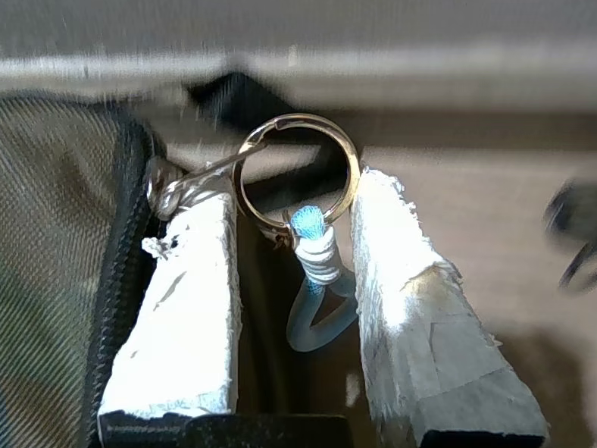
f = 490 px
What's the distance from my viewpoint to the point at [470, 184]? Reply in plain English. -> 10.9 inches, roughly.
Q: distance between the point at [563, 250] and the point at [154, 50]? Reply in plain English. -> Around 9.0 inches, point to point.
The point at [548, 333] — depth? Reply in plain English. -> Roughly 10.0 inches from the viewpoint.
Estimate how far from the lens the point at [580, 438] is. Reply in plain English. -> Roughly 9.4 inches.
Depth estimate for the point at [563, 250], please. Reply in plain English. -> That's 10.3 inches.
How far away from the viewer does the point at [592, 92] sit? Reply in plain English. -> Roughly 8.5 inches from the viewpoint.
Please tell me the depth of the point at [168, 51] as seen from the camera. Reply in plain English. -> The point at [168, 51] sits about 9.3 inches away.
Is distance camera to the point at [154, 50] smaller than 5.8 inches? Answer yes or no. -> No.
